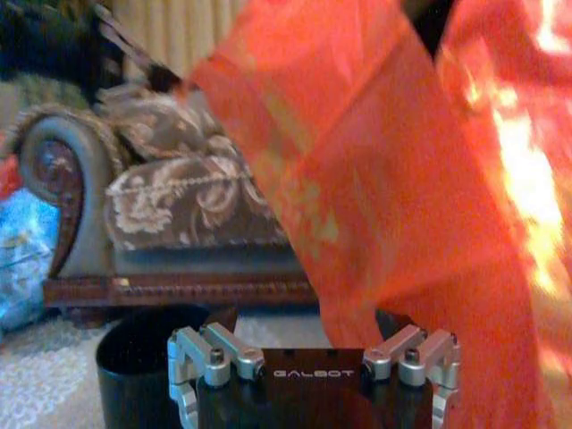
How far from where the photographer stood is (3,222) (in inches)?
44.20

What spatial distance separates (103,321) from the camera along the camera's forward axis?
3.617 feet

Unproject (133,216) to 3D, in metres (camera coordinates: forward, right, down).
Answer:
(0.937, -0.505, -0.009)

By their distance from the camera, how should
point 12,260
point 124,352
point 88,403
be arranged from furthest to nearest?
1. point 12,260
2. point 88,403
3. point 124,352

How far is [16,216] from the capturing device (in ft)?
3.652

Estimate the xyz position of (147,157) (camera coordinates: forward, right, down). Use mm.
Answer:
(1027, -506, -167)

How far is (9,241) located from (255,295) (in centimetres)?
89.8

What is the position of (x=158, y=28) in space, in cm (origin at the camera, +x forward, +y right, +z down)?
(229.6, -104.1, -114.8)

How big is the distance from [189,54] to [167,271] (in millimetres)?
1730

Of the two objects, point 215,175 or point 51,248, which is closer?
point 215,175

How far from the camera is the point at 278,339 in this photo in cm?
102.0

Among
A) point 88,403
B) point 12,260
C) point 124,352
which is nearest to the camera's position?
point 124,352

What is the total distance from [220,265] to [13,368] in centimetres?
67.9

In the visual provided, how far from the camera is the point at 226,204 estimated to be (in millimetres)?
934

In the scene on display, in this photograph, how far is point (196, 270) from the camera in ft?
3.479

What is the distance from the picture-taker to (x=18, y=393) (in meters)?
0.824

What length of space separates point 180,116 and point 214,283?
1.705 feet

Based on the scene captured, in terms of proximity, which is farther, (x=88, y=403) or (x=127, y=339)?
(x=88, y=403)

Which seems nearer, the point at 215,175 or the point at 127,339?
the point at 127,339

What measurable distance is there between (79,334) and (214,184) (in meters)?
0.678

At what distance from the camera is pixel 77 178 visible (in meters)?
0.990

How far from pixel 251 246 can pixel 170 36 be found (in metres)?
1.969

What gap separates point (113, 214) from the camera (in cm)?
94.0
